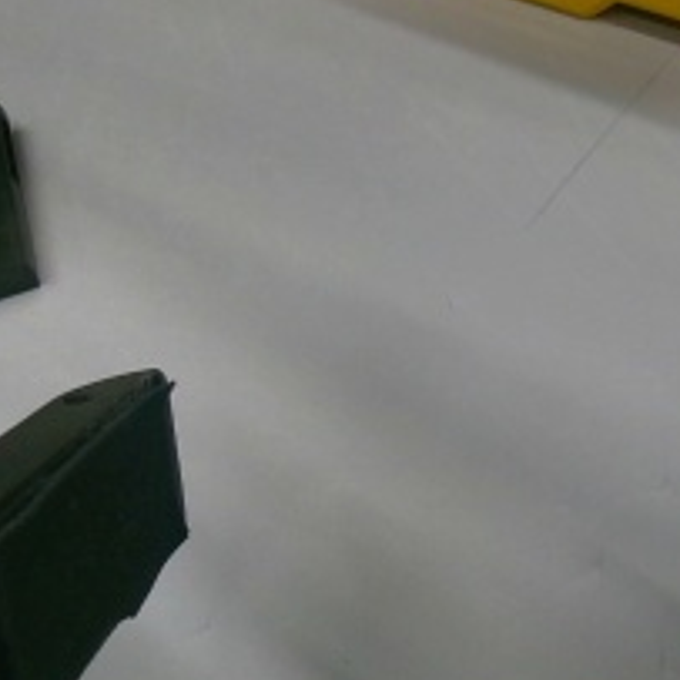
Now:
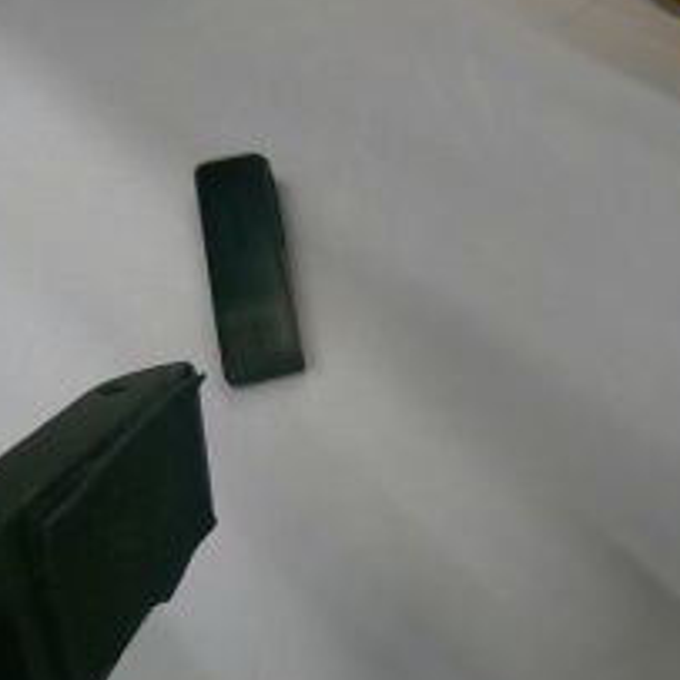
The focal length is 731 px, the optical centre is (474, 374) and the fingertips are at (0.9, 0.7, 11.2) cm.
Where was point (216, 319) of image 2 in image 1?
out of view
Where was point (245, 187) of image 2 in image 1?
out of view
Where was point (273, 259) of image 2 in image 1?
[4, 190]
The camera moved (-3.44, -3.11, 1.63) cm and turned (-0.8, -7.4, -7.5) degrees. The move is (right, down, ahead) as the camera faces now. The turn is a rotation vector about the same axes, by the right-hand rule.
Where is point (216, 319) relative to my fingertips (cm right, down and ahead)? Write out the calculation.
Match in image 1: out of view, so can't triangulate
Depth by eye ≈ 14.9 cm
Right of the camera = (x − centre x) × depth ÷ focal length = (216 − 474) × 14.9 ÷ 731 = -5.3 cm
Down from the camera = (y − centre y) × depth ÷ focal length = (319 − 374) × 14.9 ÷ 731 = -1.1 cm
From the fingertips = (right, down, depth) − fingertips = (-5.3, -1.1, 14.9) − (0.9, 0.7, 11.2) = (-6.2, -1.8, 3.7) cm
Between the fingers? no
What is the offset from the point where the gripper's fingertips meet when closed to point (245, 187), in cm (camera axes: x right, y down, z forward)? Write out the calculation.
Match in image 1: out of view, so can't triangulate
Depth by eye ≈ 16.9 cm
Right of the camera = (x − centre x) × depth ÷ focal length = (245 − 474) × 16.9 ÷ 731 = -5.3 cm
Down from the camera = (y − centre y) × depth ÷ focal length = (187 − 374) × 16.9 ÷ 731 = -4.3 cm
From the fingertips = (right, down, depth) − fingertips = (-5.3, -4.3, 16.9) − (0.9, 0.7, 11.2) = (-6.2, -5.0, 5.7) cm
Between the fingers? no
